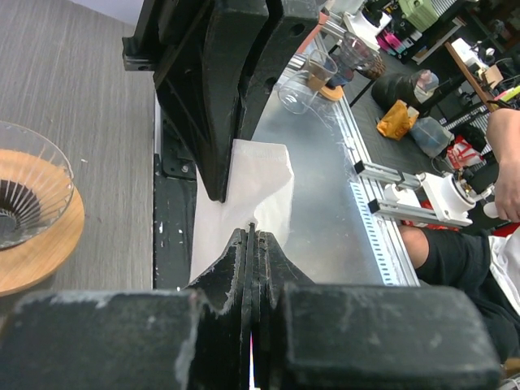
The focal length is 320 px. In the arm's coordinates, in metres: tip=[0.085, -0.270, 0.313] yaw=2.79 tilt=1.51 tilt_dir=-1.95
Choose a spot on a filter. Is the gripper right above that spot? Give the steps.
Filter: at (36, 187)
Spot straight below the gripper: (127, 346)
Offset right in the picture: about -0.118 m
Offset up in the picture: about 0.079 m
Picture right, in the arm's axes = (cos(yaw), sin(yaw)) = (cos(2.79), sin(2.79)) = (-0.939, 0.344)
Picture up, in the arm's axes = (-sin(yaw), cos(yaw)) = (-0.344, -0.939)
Move = offset right * picture right + offset up * picture up = -0.118 * (-0.939, 0.344) + 0.079 * (-0.344, -0.939) = (0.084, -0.115) m
Goal = tip + move = (0.085, -0.270) + (0.084, -0.115) = (0.169, -0.385) m
Length of the move = sqrt(0.084^2 + (-0.115)^2) = 0.142 m
Lined up (within 0.02 m)? 0.142 >= 0.02, so no
